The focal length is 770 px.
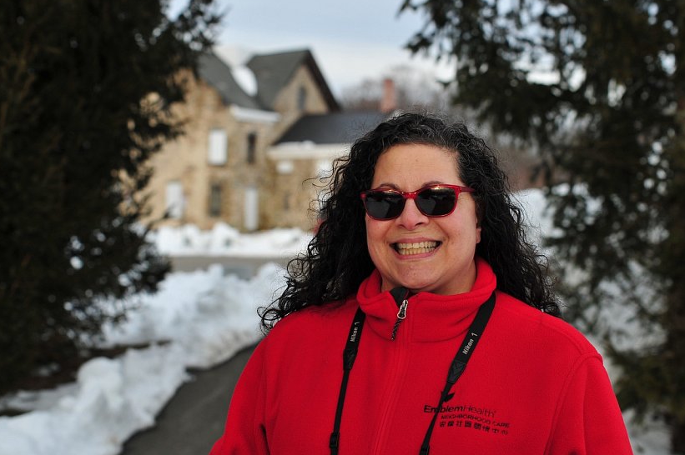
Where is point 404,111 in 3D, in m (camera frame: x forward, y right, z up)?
(2.24, 0.18, 0.34)

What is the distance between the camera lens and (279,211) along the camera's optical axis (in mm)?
34293

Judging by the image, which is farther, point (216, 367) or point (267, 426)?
point (216, 367)

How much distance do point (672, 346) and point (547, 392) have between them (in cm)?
520

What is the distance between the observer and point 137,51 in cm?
776

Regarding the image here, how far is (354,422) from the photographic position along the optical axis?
182 centimetres

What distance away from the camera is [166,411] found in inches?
292

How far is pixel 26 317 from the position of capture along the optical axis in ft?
20.8

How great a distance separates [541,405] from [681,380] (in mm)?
4865

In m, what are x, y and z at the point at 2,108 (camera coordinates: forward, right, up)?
(5.78, -2.57, 0.90)

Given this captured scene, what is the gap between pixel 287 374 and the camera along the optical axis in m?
1.99

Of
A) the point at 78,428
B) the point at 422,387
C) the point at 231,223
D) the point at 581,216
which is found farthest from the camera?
the point at 231,223

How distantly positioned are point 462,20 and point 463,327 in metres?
5.49

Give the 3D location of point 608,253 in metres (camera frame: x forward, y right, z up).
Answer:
(7.28, 2.51, -0.25)

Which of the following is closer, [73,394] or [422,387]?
[422,387]

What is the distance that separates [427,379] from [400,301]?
22cm

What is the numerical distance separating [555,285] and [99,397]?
202 inches

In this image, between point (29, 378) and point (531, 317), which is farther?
point (29, 378)

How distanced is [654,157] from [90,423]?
5489mm

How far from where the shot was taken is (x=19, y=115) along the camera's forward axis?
6.00m

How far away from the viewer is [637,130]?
22.5ft

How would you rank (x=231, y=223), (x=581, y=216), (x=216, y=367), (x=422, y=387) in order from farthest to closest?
(x=231, y=223) > (x=216, y=367) > (x=581, y=216) > (x=422, y=387)

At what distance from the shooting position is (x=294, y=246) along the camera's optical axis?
29.7m
